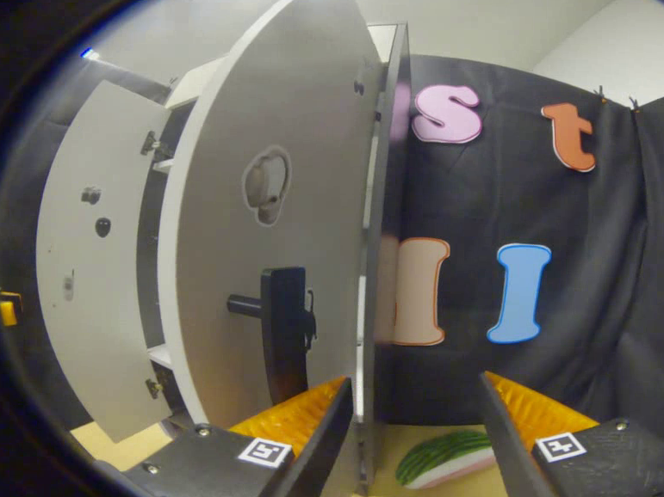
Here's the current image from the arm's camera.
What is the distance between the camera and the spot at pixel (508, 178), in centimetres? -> I'd estimate 58.7 cm.
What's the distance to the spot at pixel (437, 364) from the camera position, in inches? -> It's roughly 26.0 in from the lens.
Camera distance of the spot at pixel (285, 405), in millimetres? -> It's about 106 mm away.
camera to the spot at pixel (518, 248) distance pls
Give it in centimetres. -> The camera is 58.8 cm from the spot at pixel (518, 248).
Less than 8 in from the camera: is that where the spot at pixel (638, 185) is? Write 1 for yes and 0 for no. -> 0
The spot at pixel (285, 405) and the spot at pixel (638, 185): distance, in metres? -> I'd say 1.041 m.
